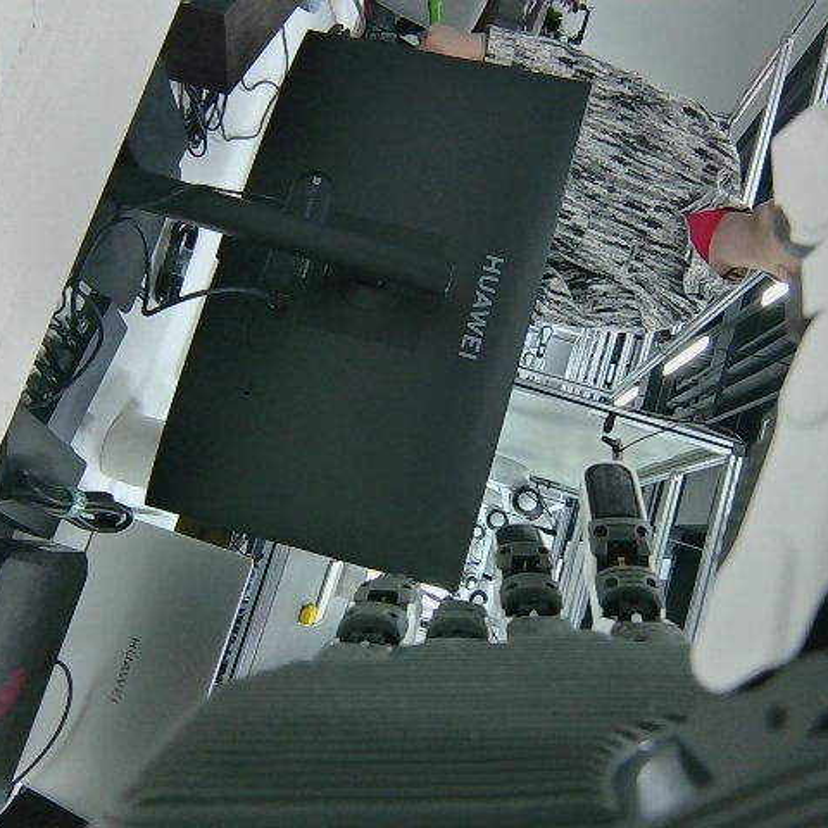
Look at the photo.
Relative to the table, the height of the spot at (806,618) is 0.33 m.
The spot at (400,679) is 0.29 m above the table.
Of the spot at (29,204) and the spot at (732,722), the spot at (732,722) is higher.
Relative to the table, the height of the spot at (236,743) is 0.27 m.
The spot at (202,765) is 0.27 m above the table.
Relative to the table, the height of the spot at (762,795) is 0.33 m.
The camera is 0.28 m above the table.
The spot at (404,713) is 0.29 m above the table.
